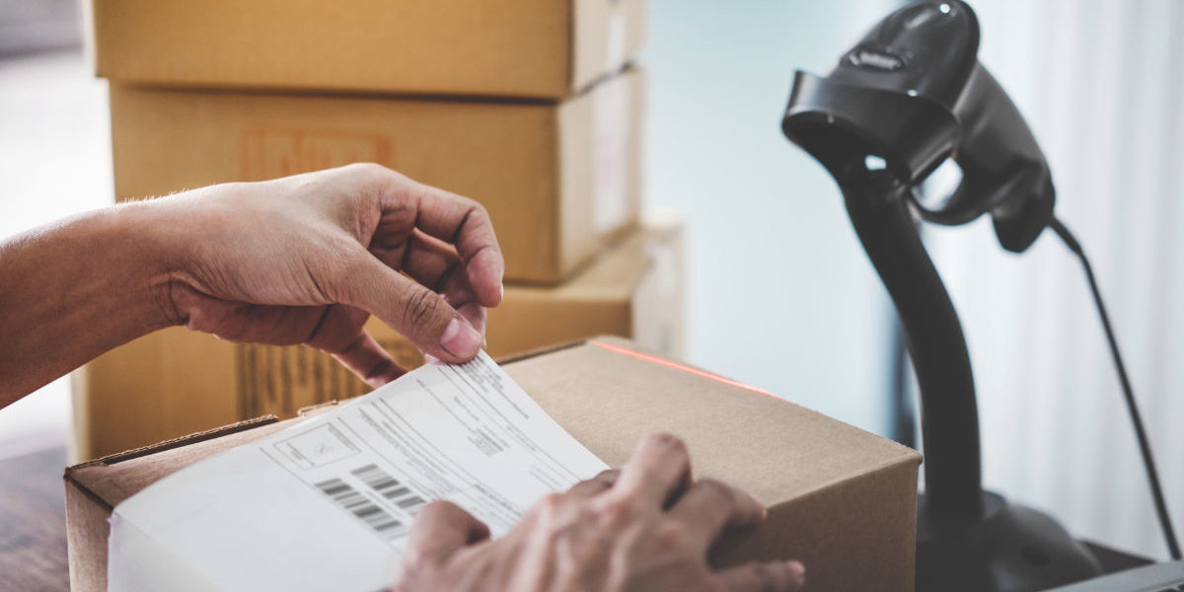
Judging from the image, the brown cardboard box at (310, 377) is about 38.0 cm long.
The depth of the brown cardboard box at (310, 377) is 94.9 cm.
